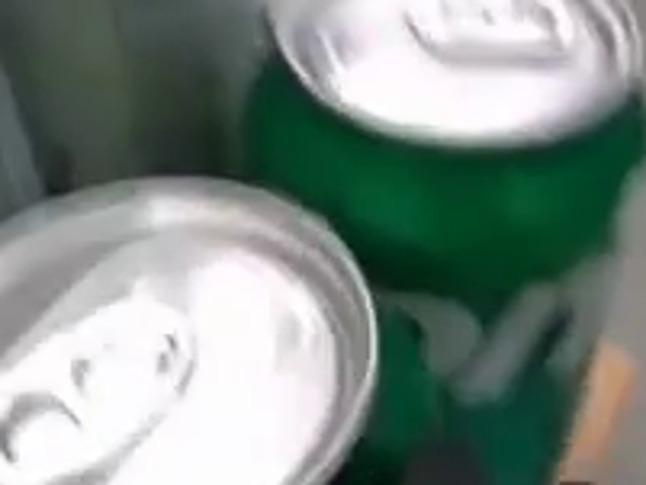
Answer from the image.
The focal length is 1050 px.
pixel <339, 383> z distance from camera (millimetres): 114
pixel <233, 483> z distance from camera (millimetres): 108
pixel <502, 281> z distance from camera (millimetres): 146
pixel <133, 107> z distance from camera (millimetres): 181
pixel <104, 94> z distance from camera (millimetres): 177
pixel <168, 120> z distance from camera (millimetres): 185
